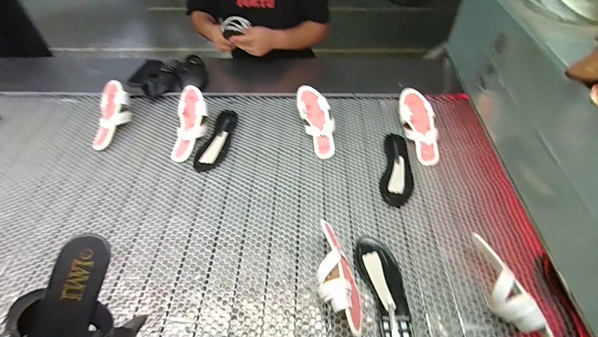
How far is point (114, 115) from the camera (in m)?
1.007
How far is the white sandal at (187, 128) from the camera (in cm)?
99.0
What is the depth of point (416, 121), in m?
0.960
